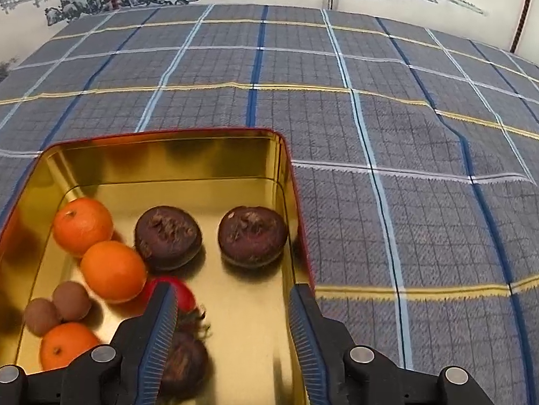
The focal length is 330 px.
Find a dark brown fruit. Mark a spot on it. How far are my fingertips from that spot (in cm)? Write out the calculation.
Where the fingertips would meet: pixel (230, 291), depth: about 13.1 cm
Dark brown fruit: pixel (168, 237), depth: about 19.2 cm
Ahead = object depth - fingertip depth = 19.2 - 13.1 = 6.1 cm
Right of the fingertips: about -3.7 cm
Down from the fingertips: about -1.5 cm
Total distance = sqrt(ahead^2 + right^2 + down^2) = sqrt(6.1^2 + (-3.7)^2 + (-1.5)^2) = 7.3 cm
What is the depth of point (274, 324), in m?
0.182
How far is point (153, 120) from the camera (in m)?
0.309
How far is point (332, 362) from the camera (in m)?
0.072
